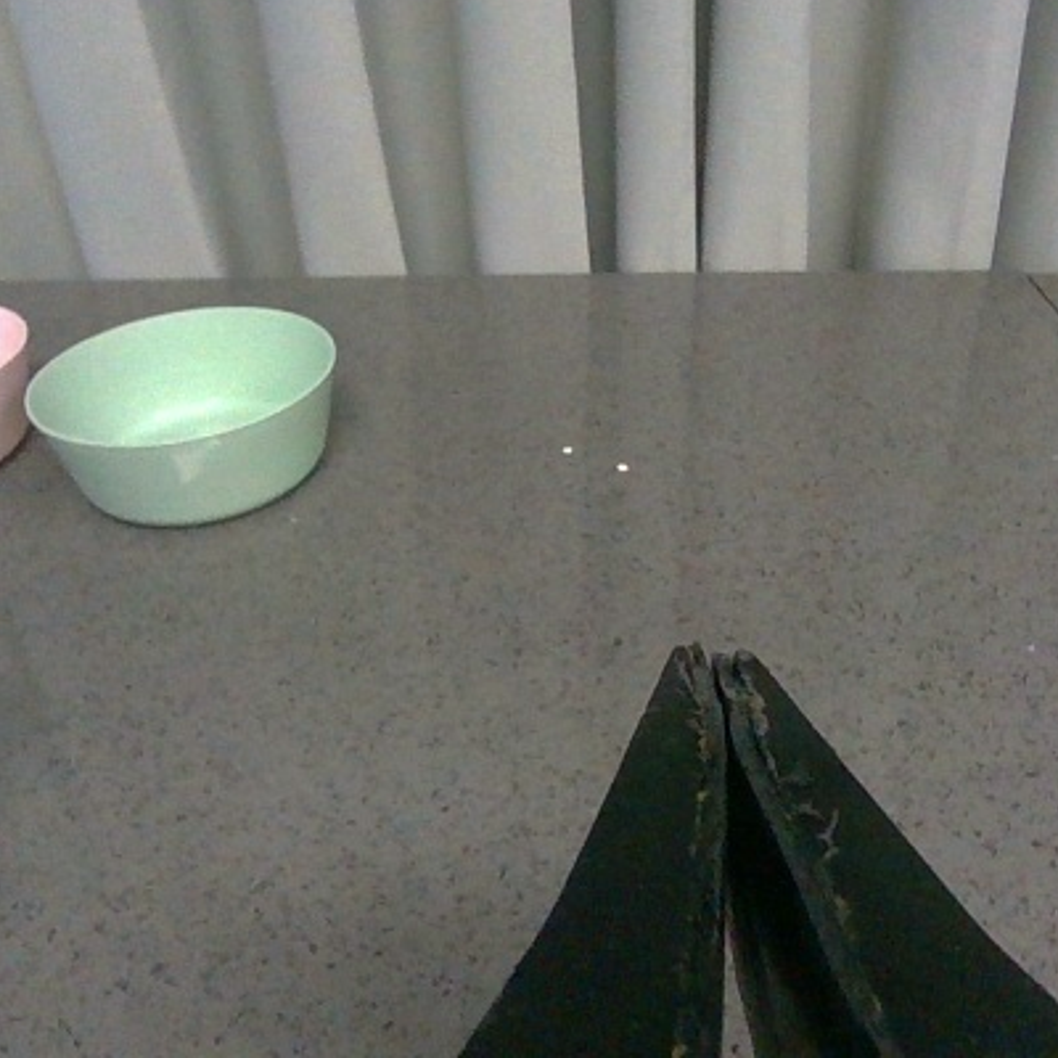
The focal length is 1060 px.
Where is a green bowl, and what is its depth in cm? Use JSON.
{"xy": [183, 416], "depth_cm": 46.8}
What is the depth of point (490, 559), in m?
0.382
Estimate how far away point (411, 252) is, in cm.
63.6
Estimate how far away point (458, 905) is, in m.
0.260
